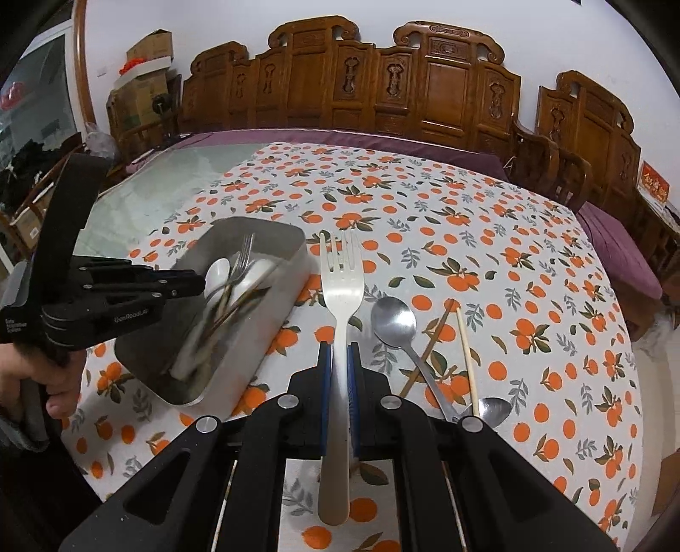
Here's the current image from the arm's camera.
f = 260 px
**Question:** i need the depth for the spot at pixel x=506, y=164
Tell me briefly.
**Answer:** That's 83.6 centimeters.

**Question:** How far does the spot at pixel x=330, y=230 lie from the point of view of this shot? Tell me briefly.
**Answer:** That's 35.4 centimeters.

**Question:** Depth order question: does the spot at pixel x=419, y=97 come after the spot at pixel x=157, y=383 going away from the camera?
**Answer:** yes

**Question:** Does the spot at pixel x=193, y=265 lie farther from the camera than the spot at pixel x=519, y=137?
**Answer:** no

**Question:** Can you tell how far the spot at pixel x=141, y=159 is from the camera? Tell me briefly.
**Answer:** Somewhere near 112.0 centimeters.

